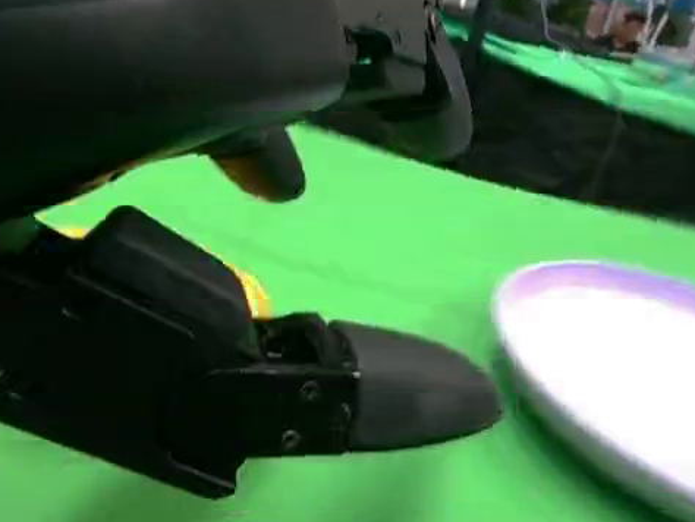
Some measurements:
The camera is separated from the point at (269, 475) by 18.7 centimeters.
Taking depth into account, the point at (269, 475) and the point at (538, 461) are 10.1 centimeters apart.
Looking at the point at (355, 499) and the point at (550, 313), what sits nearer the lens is the point at (355, 499).
